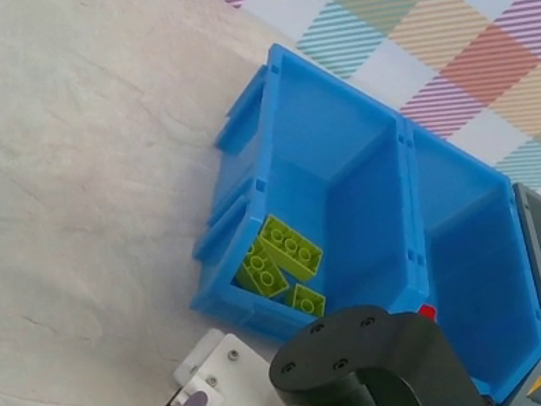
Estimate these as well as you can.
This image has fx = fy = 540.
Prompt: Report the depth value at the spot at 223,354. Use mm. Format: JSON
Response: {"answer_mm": 289}

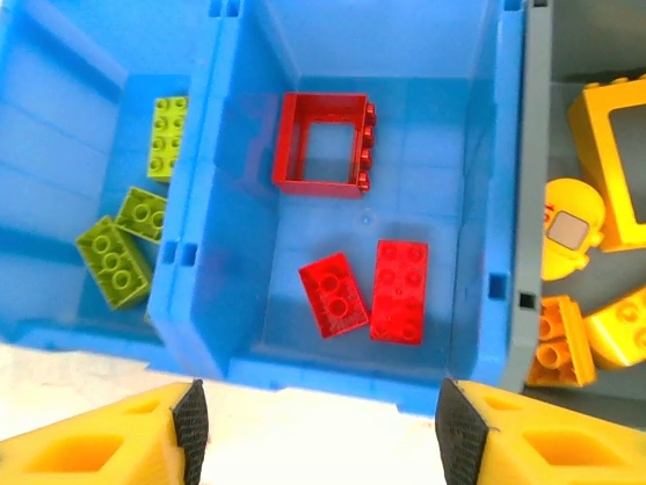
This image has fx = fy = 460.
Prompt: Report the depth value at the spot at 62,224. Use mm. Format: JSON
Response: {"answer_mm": 327}

